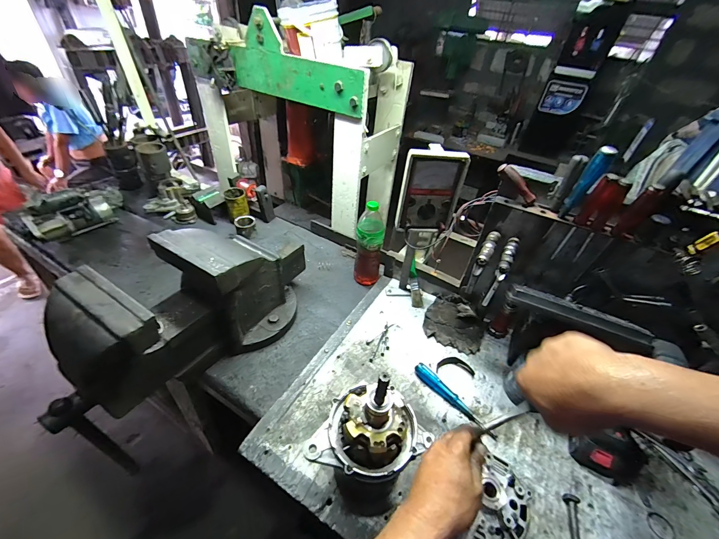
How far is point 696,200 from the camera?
0.47 m

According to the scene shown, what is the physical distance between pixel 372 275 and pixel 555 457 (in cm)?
59.9

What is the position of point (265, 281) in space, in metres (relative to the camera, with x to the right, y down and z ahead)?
(-0.222, 0.028, 0.709)

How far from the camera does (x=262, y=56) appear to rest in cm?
97.0

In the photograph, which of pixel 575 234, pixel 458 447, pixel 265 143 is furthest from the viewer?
pixel 265 143

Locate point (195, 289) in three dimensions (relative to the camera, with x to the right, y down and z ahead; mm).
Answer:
(-355, 43, 656)

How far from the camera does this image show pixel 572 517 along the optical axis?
0.50 meters

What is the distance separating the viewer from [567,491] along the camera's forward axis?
533 millimetres

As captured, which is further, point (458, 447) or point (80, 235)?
point (80, 235)

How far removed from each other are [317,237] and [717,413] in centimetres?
100.4

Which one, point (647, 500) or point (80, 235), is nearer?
point (647, 500)

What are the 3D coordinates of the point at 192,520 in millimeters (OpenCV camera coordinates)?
(-586, 882, 1062)

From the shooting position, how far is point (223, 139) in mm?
1276

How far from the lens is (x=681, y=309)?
0.53 metres

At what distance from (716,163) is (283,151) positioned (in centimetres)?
132.3

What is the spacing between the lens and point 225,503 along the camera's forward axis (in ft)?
3.62

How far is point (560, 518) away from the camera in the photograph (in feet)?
1.65

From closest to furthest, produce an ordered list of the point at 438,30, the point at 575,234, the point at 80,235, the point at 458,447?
the point at 458,447
the point at 575,234
the point at 80,235
the point at 438,30

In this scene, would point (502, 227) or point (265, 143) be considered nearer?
point (502, 227)

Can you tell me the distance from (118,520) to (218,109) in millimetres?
1527

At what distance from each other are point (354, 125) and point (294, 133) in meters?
0.41

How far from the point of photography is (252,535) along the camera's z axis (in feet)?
3.51

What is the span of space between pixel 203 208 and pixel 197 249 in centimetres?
58.1
